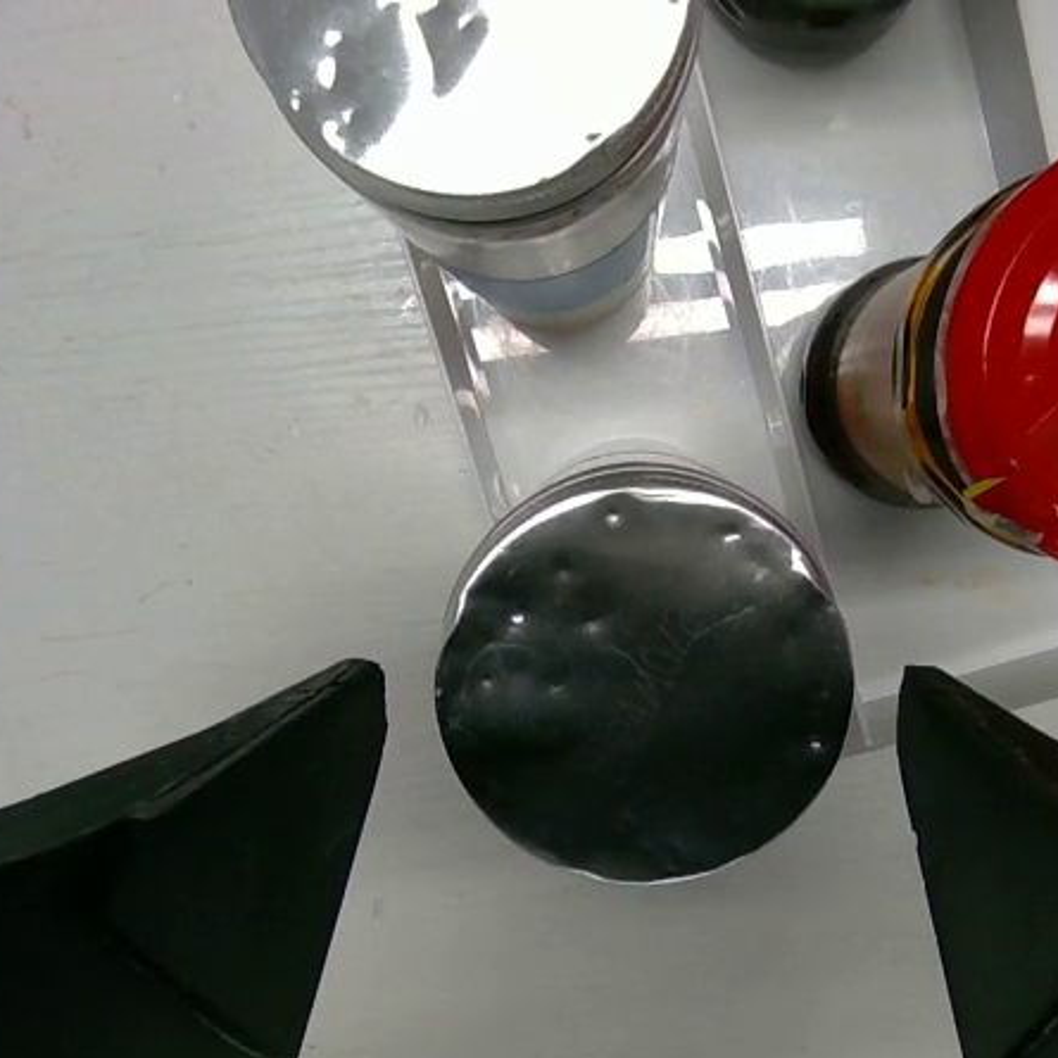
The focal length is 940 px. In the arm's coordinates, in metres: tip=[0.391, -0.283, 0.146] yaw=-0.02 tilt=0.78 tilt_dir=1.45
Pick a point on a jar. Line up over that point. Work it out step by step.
Jar: at (647, 683)
Going straight down, the gripper lands at: (635, 684)
Error right in the picture ≈ 0.000 m
Error up in the picture ≈ 0.006 m
Picture right, in the arm's axes = (cos(yaw), sin(yaw)) = (cos(-0.02), sin(-0.02)) = (1.000, -0.020)
Picture up, in the arm's axes = (-sin(yaw), cos(yaw)) = (0.020, 1.000)
Move = error right × picture right + error up × picture up = 0.000 × (1.000, -0.020) + 0.006 × (0.020, 1.000) = (0.000, 0.006) m
Target = tip + move = (0.391, -0.283) + (0.000, 0.006) = (0.391, -0.277) m
Distance to move = √(0.000² + 0.006²) = 0.006 m
Already lined up (within 0.02 m)? 0.006 < 0.02, so yes
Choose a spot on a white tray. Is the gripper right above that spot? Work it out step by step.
White tray: at (816, 177)
Going straight down, the gripper lands at: (635, 684)
Error right in the picture ≈ 0.057 m
Error up in the picture ≈ 0.115 m
Picture right, in the arm's axes = (cos(yaw), sin(yaw)) = (cos(-0.02), sin(-0.02)) = (1.000, -0.020)
Picture up, in the arm's axes = (-sin(yaw), cos(yaw)) = (0.020, 1.000)
Move = error right × picture right + error up × picture up = 0.057 × (1.000, -0.020) + 0.115 × (0.020, 1.000) = (0.059, 0.114) m
Target = tip + move = (0.391, -0.283) + (0.059, 0.114) = (0.450, -0.169) m
Distance to move = √(0.059² + 0.114²) = 0.128 m
Lined up (within 0.02 m)? 0.128 ≥ 0.02, so no
